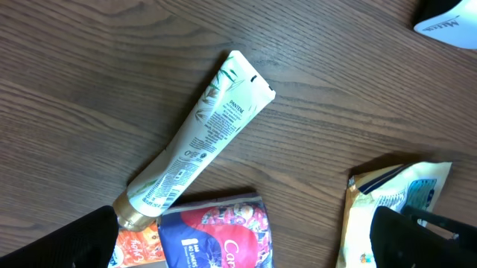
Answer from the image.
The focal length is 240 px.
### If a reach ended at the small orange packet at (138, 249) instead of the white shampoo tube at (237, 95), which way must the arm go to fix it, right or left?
right

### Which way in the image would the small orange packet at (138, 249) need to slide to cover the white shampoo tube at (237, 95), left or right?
right

